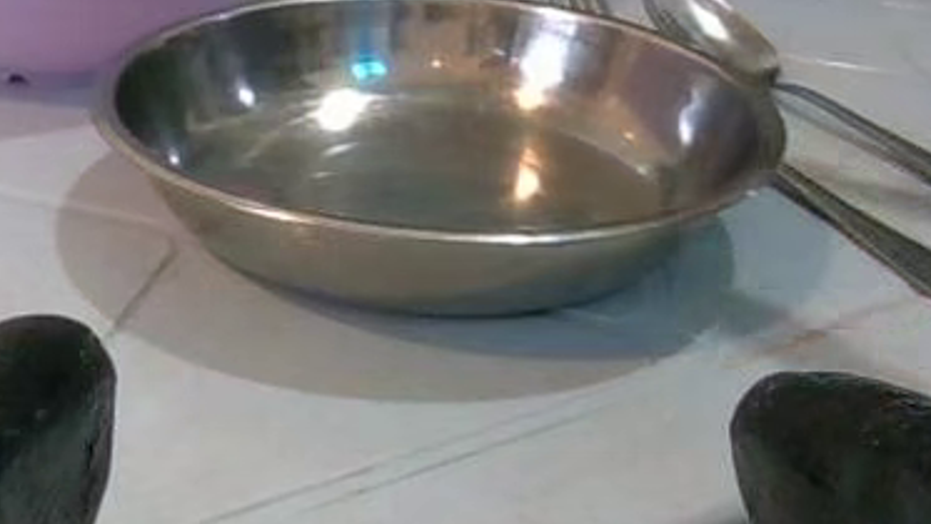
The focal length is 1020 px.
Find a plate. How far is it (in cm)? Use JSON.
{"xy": [435, 145], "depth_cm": 26.7}
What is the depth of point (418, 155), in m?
0.264
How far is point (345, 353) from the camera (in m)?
0.198
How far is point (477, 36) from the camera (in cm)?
28.9
